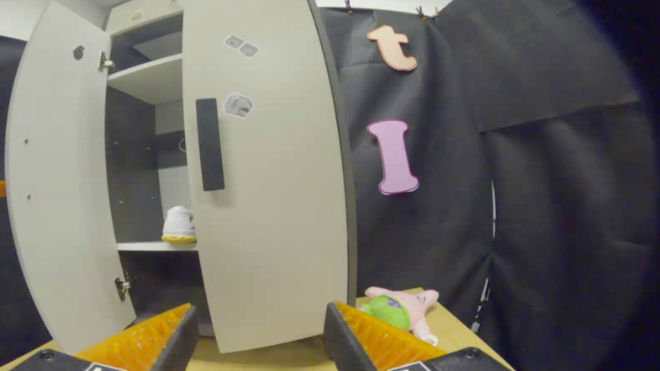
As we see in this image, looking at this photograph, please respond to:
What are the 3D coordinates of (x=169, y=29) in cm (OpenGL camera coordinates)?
(-38.7, 50.3, -52.1)

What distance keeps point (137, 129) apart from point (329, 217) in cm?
59.0

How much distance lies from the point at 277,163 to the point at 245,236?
0.14m

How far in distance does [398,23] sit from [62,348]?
1755 mm

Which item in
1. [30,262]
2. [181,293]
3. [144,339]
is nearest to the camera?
[144,339]

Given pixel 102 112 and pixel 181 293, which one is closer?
pixel 102 112

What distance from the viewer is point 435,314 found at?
77.1cm

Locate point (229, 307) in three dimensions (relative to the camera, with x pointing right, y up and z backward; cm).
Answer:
(-16.0, -23.6, -39.1)

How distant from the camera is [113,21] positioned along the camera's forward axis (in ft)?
1.39

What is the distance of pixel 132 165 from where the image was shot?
560mm

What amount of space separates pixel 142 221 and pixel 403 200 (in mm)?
914

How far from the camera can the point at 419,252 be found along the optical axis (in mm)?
1063

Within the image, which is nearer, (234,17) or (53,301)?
(53,301)

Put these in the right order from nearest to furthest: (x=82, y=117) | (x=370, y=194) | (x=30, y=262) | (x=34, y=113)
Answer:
(x=30, y=262), (x=34, y=113), (x=82, y=117), (x=370, y=194)

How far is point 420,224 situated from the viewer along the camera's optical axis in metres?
1.06

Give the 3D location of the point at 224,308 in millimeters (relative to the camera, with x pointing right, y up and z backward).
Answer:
(-168, -237, -388)

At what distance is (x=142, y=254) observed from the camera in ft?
1.75

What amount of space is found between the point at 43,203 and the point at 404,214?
3.647 feet

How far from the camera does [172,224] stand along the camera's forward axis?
1.463 feet

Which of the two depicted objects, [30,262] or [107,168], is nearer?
[30,262]

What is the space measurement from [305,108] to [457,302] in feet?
3.97

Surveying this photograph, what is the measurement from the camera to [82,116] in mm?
363

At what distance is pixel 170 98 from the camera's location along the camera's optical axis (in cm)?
68.4
